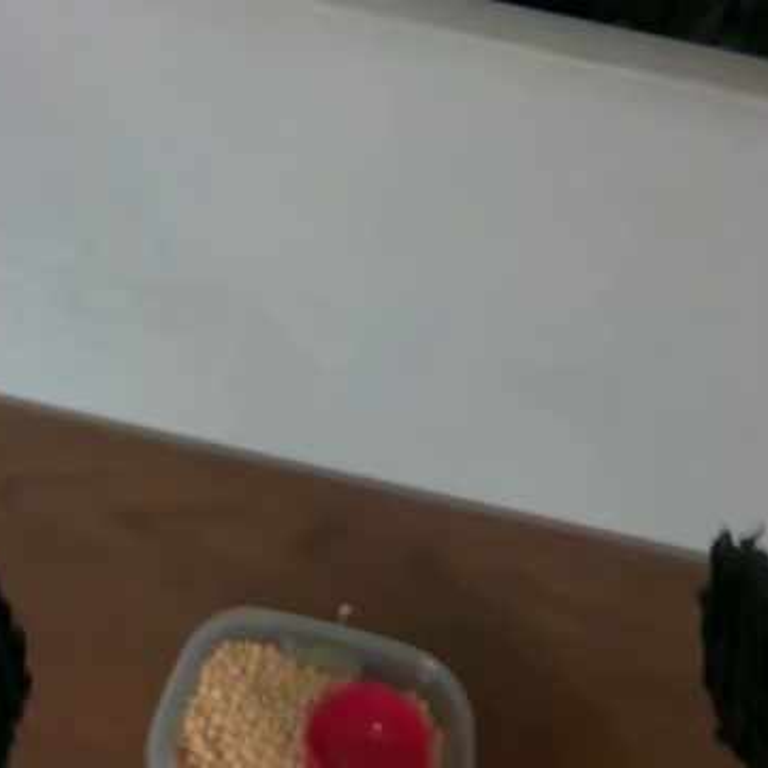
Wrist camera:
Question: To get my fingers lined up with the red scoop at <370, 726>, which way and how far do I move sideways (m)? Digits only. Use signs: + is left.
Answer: -0.014

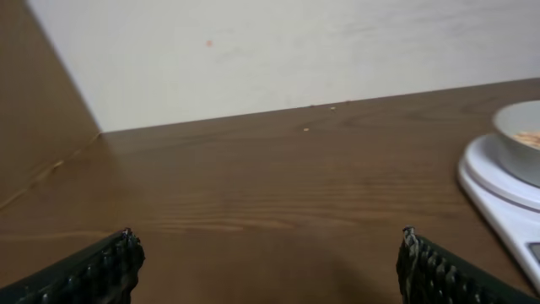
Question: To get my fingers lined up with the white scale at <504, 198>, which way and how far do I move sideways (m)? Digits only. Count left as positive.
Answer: -0.225

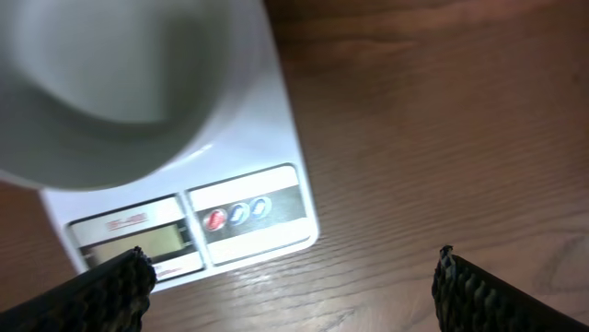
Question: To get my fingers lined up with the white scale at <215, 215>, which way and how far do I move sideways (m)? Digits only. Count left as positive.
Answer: +0.050

